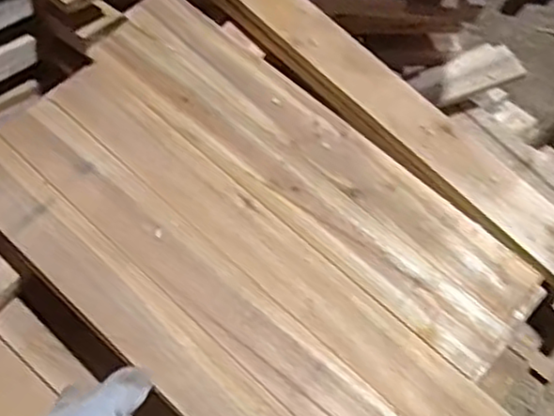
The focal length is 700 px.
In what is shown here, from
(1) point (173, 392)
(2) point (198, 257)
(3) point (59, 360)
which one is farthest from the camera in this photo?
(3) point (59, 360)

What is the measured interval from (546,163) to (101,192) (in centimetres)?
67.8

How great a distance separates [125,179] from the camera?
64.8 cm

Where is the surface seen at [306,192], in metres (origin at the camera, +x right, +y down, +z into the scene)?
(0.028, -0.014, 0.650)

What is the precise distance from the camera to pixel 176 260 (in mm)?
609

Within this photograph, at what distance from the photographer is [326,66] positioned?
28.29 inches

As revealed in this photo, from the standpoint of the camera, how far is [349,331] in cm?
58.3

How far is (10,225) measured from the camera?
2.074ft

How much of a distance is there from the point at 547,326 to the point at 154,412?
372 millimetres

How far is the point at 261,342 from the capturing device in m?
0.576

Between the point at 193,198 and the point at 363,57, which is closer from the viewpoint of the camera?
the point at 193,198

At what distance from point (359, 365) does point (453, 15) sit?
526 millimetres

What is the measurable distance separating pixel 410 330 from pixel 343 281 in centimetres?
7.1

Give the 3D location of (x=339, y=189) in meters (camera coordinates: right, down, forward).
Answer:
(0.058, -0.017, 0.651)

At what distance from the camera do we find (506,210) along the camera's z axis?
0.639 meters

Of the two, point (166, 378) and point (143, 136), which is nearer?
point (166, 378)

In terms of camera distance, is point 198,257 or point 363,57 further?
point 363,57

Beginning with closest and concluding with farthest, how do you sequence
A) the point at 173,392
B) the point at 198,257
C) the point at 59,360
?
the point at 173,392 → the point at 198,257 → the point at 59,360

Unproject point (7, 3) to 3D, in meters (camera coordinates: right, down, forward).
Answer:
(-0.293, -0.222, 0.784)

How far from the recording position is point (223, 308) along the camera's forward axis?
58.9 cm

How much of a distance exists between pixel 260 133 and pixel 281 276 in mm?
149

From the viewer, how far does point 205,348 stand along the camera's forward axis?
22.35 inches

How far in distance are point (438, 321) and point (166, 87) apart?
34.7 centimetres
